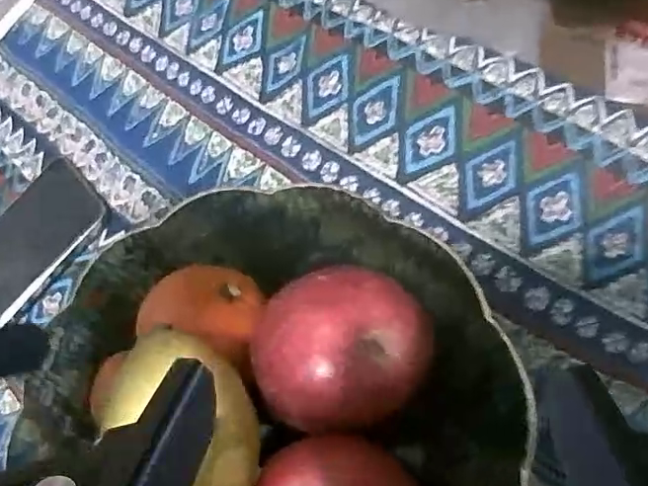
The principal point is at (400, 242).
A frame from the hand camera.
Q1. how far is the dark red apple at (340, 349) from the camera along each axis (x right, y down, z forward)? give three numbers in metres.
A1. [-0.014, 0.048, 0.223]

